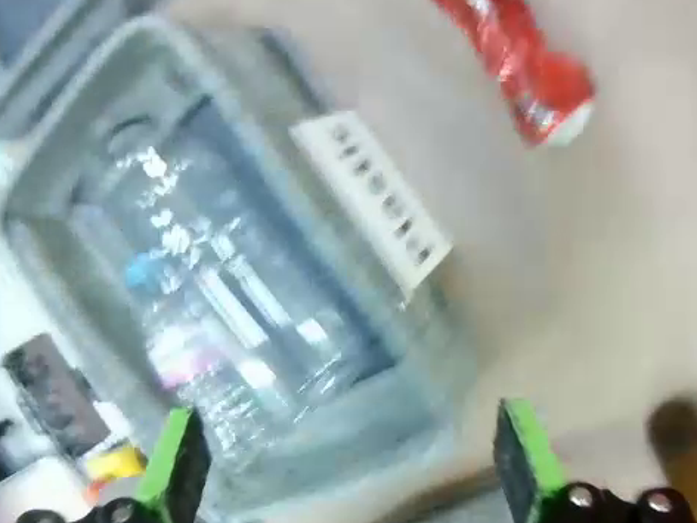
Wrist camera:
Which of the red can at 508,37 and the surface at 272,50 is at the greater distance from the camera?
The surface at 272,50 is farther.
